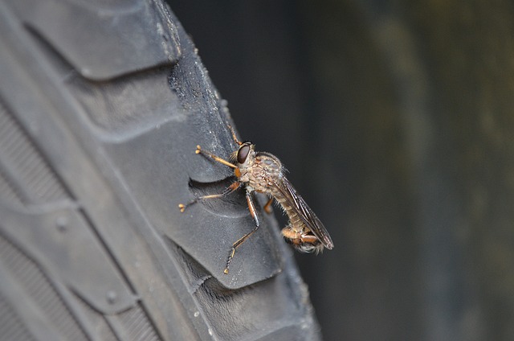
Input: I'd like the distance from the camera to the robber fly. No need to be exact. Tell me briefly.
Output: Along the camera's viewing axis, the robber fly is 121 millimetres out.
